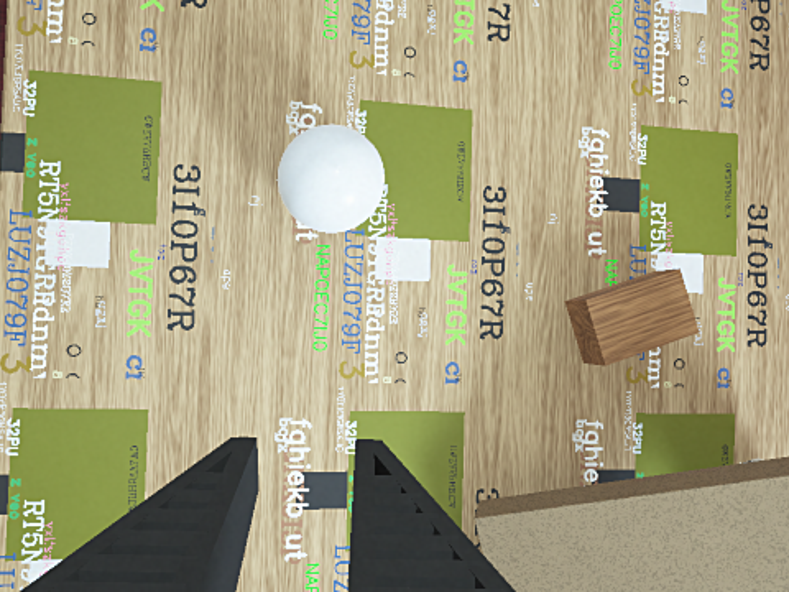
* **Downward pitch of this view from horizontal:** 76 deg
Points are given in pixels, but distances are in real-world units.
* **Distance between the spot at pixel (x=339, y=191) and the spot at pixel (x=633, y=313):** 22.0cm
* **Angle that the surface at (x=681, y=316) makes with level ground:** 0 deg
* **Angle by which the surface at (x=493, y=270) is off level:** 0 deg
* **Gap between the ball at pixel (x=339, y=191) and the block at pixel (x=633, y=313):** 15.4cm
